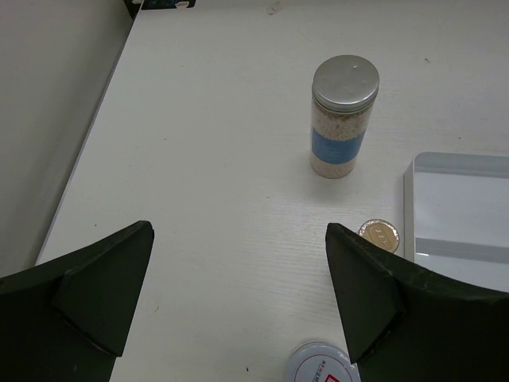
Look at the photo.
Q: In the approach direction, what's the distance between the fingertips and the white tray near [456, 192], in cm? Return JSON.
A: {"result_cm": 15.2}
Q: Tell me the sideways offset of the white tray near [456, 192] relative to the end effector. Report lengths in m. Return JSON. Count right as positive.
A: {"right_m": 0.250}
